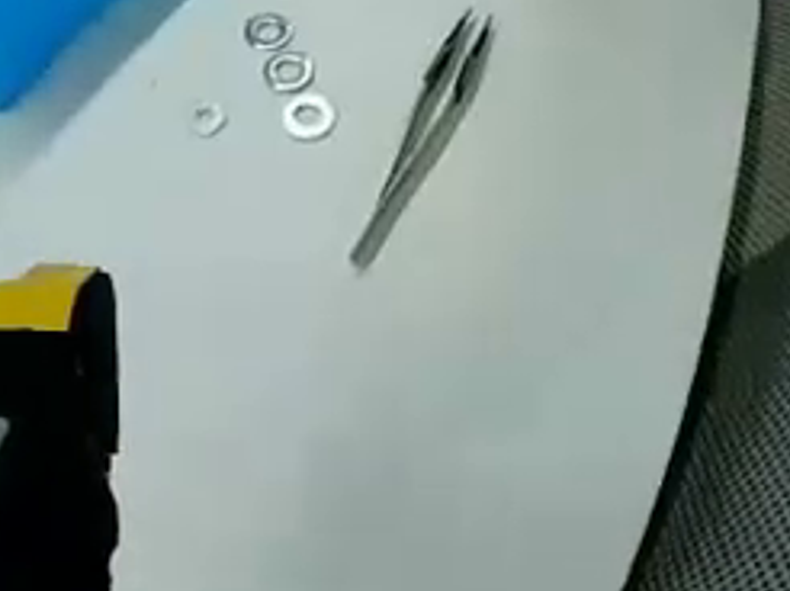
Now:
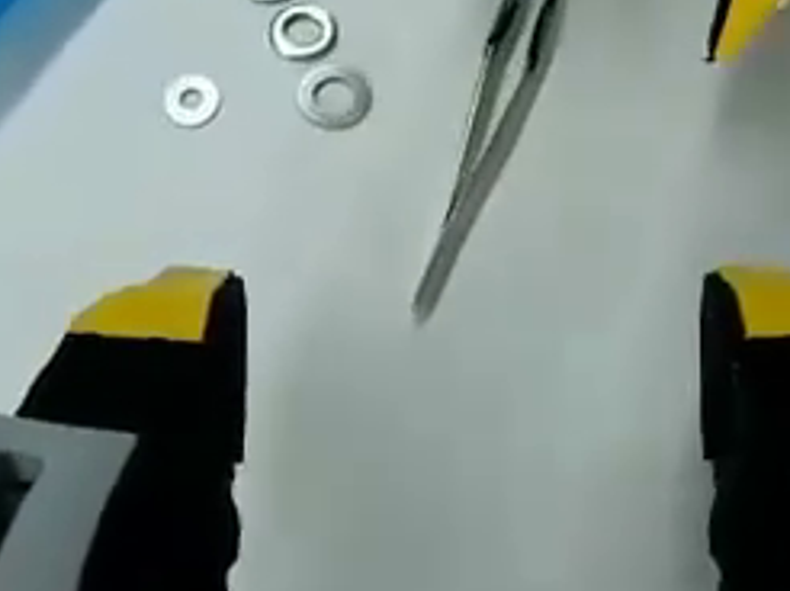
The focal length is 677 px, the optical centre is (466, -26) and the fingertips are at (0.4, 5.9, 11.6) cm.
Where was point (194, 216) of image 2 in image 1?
[201, 205]
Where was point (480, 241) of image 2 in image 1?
[407, 226]
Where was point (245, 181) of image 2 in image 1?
[241, 178]
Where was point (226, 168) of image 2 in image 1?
[228, 168]
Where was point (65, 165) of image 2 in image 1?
[111, 161]
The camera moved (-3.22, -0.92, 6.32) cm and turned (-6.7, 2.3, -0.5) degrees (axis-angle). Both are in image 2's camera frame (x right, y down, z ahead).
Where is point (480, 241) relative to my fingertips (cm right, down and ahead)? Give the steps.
Match in image 1: (407, 226)
Lens distortion: small
With the camera's turn undone = (407, 226) rotated by (6.7, -2.3, 0.5) degrees = (380, 139)
Shift in y = 139 - 241 = -102 px
Pixels from centre = 139 - (-26) = 165 px
Depth = (focal length · move down - pixels from centre · move ahead) / shift = (677 · (-0.92) - 165 · 6.32) / (-102) = (-622.84 - 1042.8) / (-102) = -1665.64 / (-102) = 16.3 cm
Right of the camera ≈ 0.4 cm
Down from the camera ≈ 6.8 cm
Offset = (right, down, depth) - fingertips = (0.4, 6.8, 16.3) - (0.4, 5.9, 11.6) = (0.0, 0.9, 4.7) cm
Between the fingers? no
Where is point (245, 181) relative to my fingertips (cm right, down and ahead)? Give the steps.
Match in image 1: (241, 178)
Lens distortion: noticeable, but triangulation still works here
With the camera's turn undone = (241, 178) rotated by (6.7, -2.3, 0.5) degrees = (216, 94)
Shift in y = 94 - 181 = -87 px
Pixels from centre = 94 - (-26) = 120 px
Depth = (focal length · move down - pixels from centre · move ahead) / shift = (677 · (-0.92) - 120 · 6.32) / (-87) = (-622.84 - 758.4) / (-87) = -1381.24 / (-87) = 15.9 cm
Right of the camera ≈ -5.6 cm
Down from the camera ≈ 5.2 cm
Offset = (right, down, depth) - fingertips = (-5.6, 5.2, 15.9) - (0.4, 5.9, 11.6) = (-6.0, -0.7, 4.3) cm
Between the fingers? no
